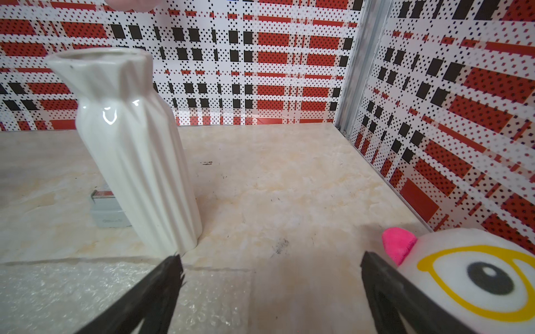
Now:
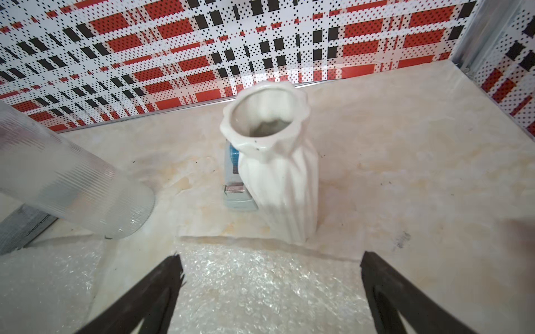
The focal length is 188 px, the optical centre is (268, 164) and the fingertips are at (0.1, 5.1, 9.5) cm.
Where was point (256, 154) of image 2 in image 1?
[75, 78]
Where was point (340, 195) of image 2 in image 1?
[233, 210]
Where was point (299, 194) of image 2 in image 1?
[141, 150]
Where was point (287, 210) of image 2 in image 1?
[130, 174]
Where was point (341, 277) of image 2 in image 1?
[211, 288]
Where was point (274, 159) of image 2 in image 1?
[104, 97]
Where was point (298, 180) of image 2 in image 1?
[136, 129]
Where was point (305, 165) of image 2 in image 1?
[146, 117]
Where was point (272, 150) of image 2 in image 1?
[91, 74]
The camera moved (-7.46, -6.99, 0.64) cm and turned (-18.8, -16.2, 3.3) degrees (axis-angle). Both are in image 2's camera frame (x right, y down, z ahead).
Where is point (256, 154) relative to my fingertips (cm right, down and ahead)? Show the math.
Same point in image 1: (75, 78)
Lens distortion: small
Without the rotation = (75, 78) rotated by (18.8, 16.2, -3.3) degrees = (132, 31)
Shift in x = 132 − 256 = -124 px
Pixels from centre = 132 − 268 = -136 px
Depth = (focal length × move right − pixels from centre × move ahead) / shift = (188 × (-7.46) − (-136) × 0.64) / (-124) = (-1402.48 − (-87.04)) / (-124) = -1315.44 / (-124) = 10.6 cm
Right of the camera = (x − centre x) × depth / focal length = (256 − 268) × 10.6 / 188 = -0.7 cm
Down from the camera = (y − centre y) × depth / focal length = (154 − 164) × 10.6 / 188 = -0.6 cm
Offset = (right, down, depth) − fingertips = (-0.7, -0.6, 10.6) − (0.1, 5.1, 9.5) = (-0.8, -5.7, 1.1) cm
Between the fingers? no
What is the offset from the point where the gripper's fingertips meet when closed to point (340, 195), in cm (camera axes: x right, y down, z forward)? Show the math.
Same point in image 1: (233, 210)
Lens distortion: small
Without the rotation = (233, 210) rotated by (18.8, 16.2, -3.3) degrees = (288, 147)
Shift in x = 288 − 340 = -52 px
Pixels from centre = 288 − 268 = 20 px
Depth = (focal length × move right − pixels from centre × move ahead) / shift = (188 × (-7.46) − 20 × 0.64) / (-52) = (-1402.48 − 12.8) / (-52) = -1415.28 / (-52) = 27.2 cm
Right of the camera ≈ 10.5 cm
Down from the camera ≈ 4.2 cm
Offset = (right, down, depth) − fingertips = (10.5, 4.2, 27.2) − (0.1, 5.1, 9.5) = (10.4, -0.9, 17.7) cm
Between the fingers? no
